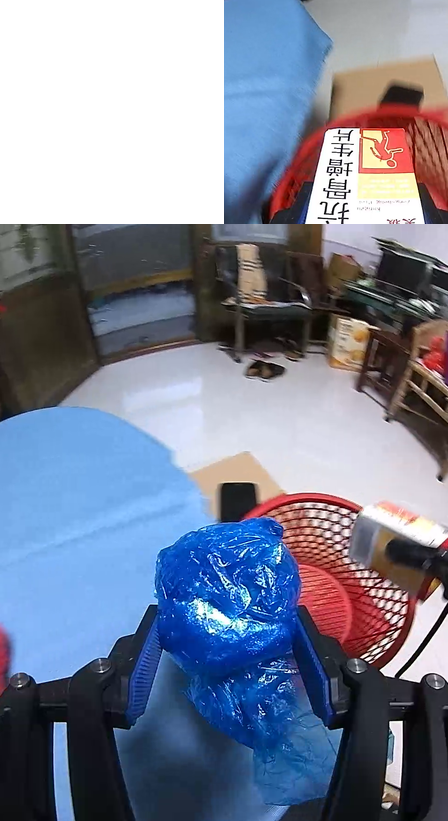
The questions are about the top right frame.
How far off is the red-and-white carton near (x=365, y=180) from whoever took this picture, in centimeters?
approx. 10.1 centimeters
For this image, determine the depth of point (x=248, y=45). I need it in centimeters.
approx. 39.9 centimeters
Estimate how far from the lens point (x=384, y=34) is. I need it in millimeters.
approx. 1305 millimeters
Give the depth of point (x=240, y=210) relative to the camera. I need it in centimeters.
approx. 22.5 centimeters
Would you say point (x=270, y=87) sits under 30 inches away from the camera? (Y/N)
Y
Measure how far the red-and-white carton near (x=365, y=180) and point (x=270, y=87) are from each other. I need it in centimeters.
approx. 22.6 centimeters
